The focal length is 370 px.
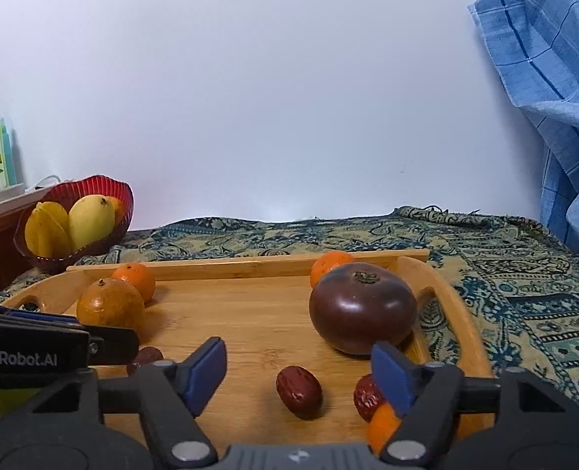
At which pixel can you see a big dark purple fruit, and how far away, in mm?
[362, 307], 198 mm

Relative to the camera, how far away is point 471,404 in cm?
7.8

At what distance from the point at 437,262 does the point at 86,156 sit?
2.371 feet

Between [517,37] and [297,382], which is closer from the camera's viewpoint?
[297,382]

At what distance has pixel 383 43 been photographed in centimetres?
58.4

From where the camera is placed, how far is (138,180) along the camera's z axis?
71.2 centimetres

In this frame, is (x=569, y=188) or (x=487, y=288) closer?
(x=487, y=288)

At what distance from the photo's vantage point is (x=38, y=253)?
0.454m

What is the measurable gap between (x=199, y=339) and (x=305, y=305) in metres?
0.084

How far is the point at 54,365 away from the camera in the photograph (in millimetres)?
103

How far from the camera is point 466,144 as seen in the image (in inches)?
24.18

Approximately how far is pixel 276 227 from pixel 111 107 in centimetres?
44.9

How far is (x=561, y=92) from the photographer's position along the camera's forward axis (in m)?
0.464

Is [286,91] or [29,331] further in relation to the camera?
[286,91]

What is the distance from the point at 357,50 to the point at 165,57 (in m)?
0.363

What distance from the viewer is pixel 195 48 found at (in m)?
0.624

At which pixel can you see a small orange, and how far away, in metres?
(382, 426), 0.128 metres

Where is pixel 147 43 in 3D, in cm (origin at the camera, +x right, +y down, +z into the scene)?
(-28.4, -38.6, 62.9)

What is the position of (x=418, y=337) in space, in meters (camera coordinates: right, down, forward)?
(0.079, 0.062, 0.209)
